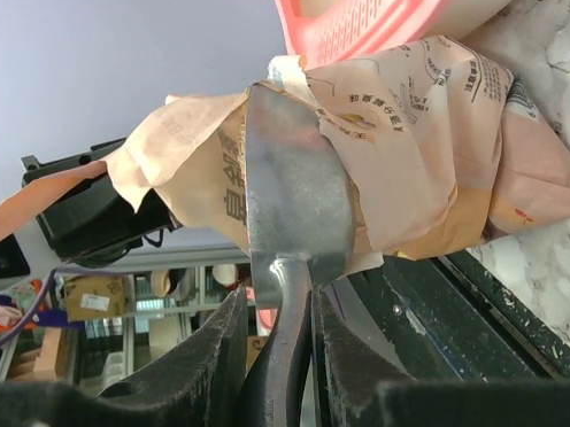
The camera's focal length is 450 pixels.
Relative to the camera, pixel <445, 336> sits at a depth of 0.39 meters.
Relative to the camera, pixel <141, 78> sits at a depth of 0.73 meters.
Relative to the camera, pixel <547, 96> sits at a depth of 0.28 meters.
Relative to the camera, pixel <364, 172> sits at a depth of 0.18 meters.
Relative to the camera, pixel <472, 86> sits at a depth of 0.25 meters.
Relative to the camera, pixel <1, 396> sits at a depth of 0.03 meters.
